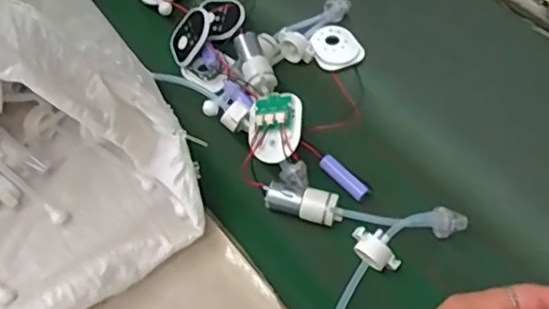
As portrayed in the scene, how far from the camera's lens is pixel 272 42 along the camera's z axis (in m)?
0.60

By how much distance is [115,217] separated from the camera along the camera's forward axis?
1.618 feet

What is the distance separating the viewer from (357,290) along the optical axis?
0.45 metres

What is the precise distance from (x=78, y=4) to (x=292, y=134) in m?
0.20

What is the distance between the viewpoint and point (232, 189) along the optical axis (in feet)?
1.74

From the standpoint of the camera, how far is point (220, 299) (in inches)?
17.63

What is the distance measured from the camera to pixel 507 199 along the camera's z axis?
0.61 m

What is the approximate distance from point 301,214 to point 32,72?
239 mm

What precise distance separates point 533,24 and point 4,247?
0.57 metres

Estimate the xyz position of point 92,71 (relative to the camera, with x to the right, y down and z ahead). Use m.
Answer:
(-0.128, -0.058, 0.399)

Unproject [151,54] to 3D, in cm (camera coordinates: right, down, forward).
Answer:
(-13.5, -10.9, 62.4)

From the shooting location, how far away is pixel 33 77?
345mm

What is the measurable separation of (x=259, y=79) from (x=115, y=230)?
0.19m

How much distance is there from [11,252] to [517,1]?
0.57 metres

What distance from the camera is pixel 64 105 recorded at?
0.37 meters

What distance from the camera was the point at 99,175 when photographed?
1.697 ft

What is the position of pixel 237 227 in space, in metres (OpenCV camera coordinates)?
(-0.035, 0.067, 0.521)
